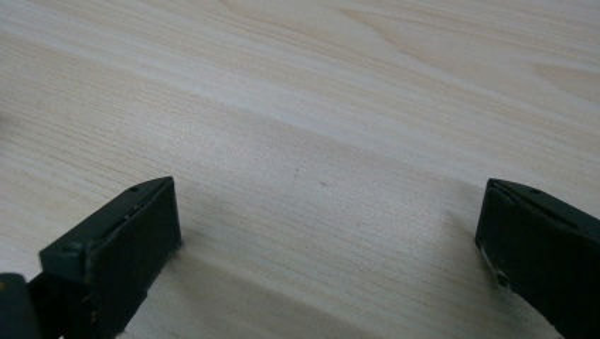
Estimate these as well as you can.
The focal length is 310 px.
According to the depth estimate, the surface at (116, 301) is 60 mm from the camera.
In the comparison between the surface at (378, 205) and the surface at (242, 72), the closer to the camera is the surface at (378, 205).
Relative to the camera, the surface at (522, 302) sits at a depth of 91 mm.
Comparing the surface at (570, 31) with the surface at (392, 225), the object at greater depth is the surface at (570, 31).
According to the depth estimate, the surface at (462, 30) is 141 mm from the camera.
